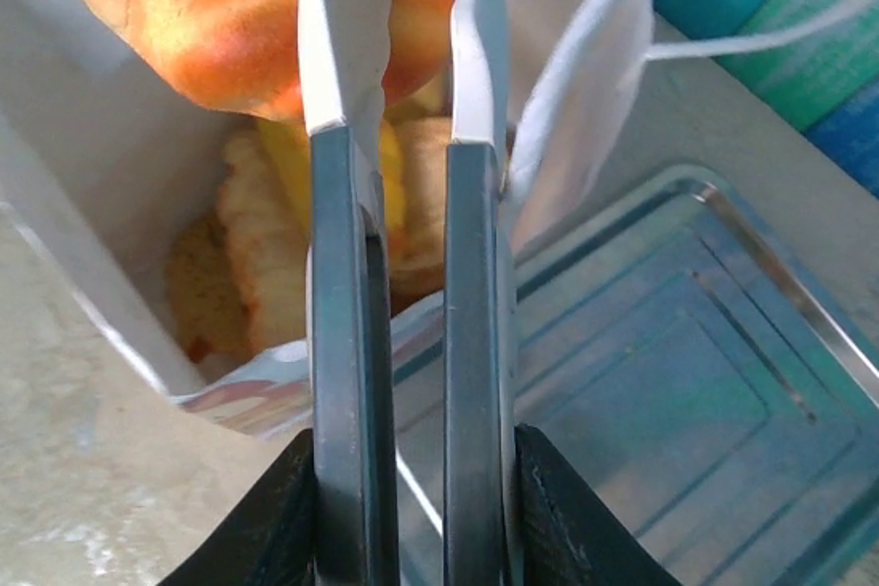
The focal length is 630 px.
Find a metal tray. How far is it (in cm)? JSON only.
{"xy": [706, 386], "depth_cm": 41.1}
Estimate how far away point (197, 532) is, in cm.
35.0
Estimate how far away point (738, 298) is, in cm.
43.5
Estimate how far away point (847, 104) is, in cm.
46.9
